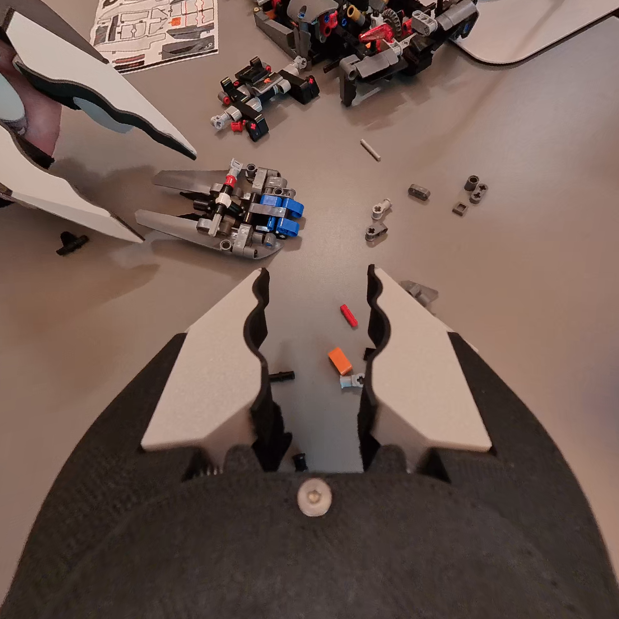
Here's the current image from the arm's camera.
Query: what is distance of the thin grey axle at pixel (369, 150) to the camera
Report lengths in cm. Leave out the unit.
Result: 22.0
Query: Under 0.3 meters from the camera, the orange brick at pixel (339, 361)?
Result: Yep.
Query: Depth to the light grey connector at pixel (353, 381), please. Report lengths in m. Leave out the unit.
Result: 0.166
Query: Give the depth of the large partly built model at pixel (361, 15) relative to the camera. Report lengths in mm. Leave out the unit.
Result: 230
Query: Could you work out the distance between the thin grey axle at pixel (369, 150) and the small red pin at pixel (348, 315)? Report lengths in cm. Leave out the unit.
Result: 13.6
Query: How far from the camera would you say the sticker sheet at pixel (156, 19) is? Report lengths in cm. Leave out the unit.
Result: 31.9
